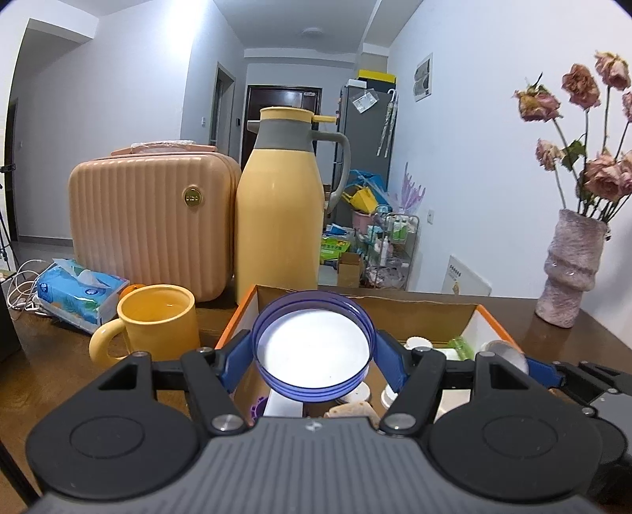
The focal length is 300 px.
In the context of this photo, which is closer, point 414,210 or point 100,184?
point 100,184

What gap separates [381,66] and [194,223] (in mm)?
3631

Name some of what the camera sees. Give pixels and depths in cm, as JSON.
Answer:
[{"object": "peach ribbed case", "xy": [149, 220], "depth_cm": 39.0}, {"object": "blue jar lid", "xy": [313, 343], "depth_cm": 15.2}, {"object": "cardboard box", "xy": [395, 306], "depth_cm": 39.2}, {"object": "yellow mug", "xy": [158, 325], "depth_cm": 26.7}, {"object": "tissue pack", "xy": [79, 293], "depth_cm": 31.0}, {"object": "yellow thermos jug", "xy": [277, 213], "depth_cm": 40.4}]

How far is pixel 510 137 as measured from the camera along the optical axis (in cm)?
93.5

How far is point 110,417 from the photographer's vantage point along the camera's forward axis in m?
0.051

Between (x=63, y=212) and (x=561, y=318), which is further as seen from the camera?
(x=63, y=212)

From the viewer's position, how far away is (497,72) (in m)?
0.928

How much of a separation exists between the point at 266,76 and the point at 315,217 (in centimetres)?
455.9

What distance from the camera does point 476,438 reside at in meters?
0.049

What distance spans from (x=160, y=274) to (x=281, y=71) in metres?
4.588

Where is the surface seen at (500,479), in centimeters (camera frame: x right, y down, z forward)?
(3.5, 4.0, 3.6)

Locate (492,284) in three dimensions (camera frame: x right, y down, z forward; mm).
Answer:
(748, 87, 1079)

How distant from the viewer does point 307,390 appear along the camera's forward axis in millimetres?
129

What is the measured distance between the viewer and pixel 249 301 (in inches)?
14.02

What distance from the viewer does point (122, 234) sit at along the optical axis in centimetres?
39.4

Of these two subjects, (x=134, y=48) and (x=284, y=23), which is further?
(x=284, y=23)

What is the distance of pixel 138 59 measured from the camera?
1.943 meters

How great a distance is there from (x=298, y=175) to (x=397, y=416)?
378mm
